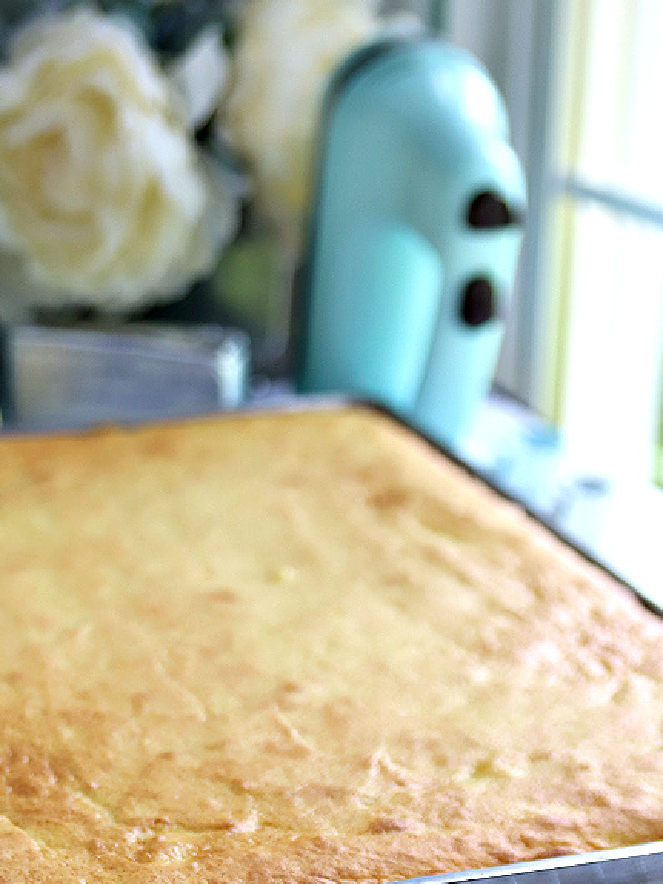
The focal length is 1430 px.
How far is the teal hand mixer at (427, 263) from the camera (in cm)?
112.3
